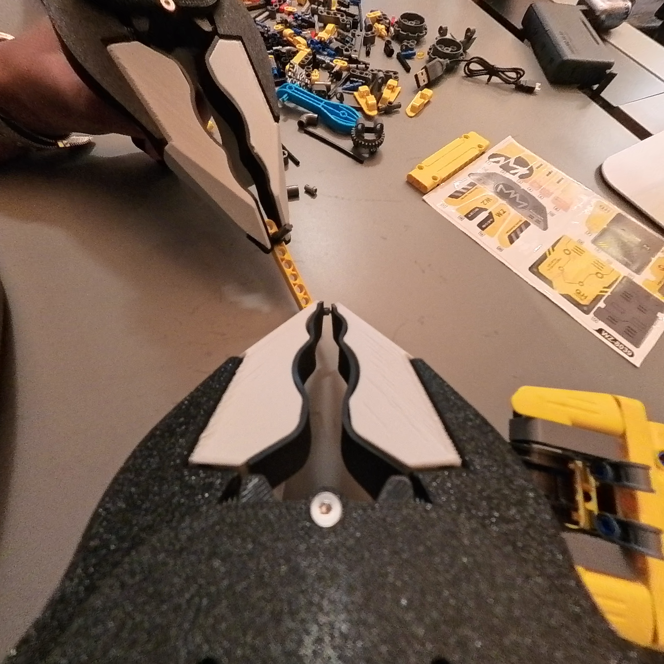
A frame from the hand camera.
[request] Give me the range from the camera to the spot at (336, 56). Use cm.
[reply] 30.2 cm
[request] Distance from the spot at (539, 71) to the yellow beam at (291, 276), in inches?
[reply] 15.7 in
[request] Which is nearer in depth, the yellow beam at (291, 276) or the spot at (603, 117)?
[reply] the yellow beam at (291, 276)
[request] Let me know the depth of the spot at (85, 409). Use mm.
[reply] 157 mm
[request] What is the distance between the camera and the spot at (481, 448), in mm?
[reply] 67 mm
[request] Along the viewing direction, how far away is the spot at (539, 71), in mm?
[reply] 316 mm
